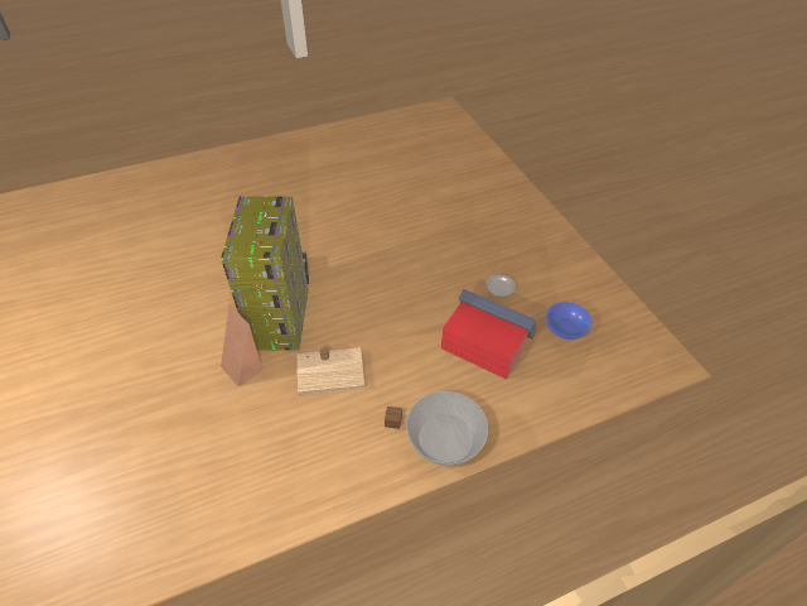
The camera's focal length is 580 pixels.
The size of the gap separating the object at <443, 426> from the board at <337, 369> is 11 centimetres.
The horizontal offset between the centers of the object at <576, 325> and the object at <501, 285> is 15 centimetres.
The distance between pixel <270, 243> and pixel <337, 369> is 26 centimetres.
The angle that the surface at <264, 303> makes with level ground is 90°.
